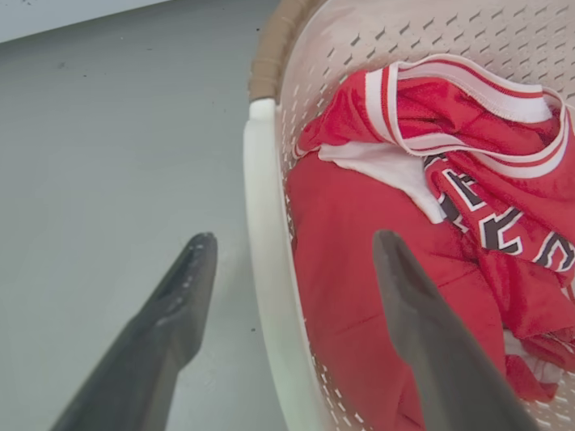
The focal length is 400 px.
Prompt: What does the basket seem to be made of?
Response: Plastic

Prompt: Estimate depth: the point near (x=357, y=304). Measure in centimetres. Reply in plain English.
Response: Approximately 23.2cm.

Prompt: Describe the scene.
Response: A light-colored laundry basket with small holes in its side sits on a plain grey floor. Inside it are red garments, some with white trim and black-and-white lettering. Two dark, blurry gripper fingers reach in from the bottom of the view.

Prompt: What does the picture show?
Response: It shows a gripper above the rim of a pale basket holding red and white clothes on a grey floor.

